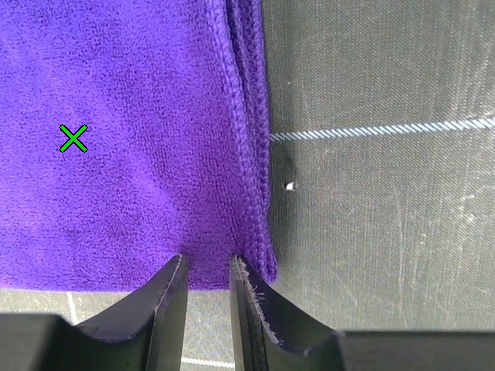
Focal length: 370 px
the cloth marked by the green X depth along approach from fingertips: 4.0 cm
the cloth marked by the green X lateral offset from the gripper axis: 5.5 cm to the left
